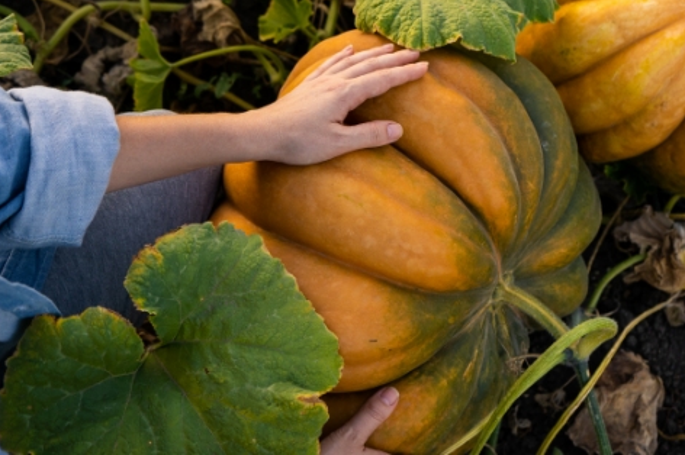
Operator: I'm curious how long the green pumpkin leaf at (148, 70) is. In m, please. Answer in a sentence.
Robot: Measured along its longest side, the green pumpkin leaf at (148, 70) is about 0.09 metres.
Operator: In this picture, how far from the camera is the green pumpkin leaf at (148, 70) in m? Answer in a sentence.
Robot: As far as I can tell, the green pumpkin leaf at (148, 70) is 1.33 metres from the camera.
